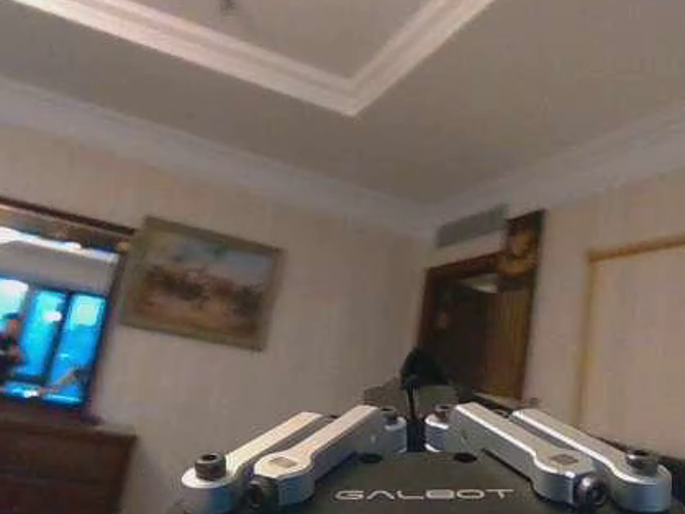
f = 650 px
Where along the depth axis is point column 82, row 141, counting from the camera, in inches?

135

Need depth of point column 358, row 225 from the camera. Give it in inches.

157

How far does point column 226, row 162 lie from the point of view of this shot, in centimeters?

369

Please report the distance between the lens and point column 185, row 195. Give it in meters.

3.59

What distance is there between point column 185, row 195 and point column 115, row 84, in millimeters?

730

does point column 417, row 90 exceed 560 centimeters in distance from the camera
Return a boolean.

False

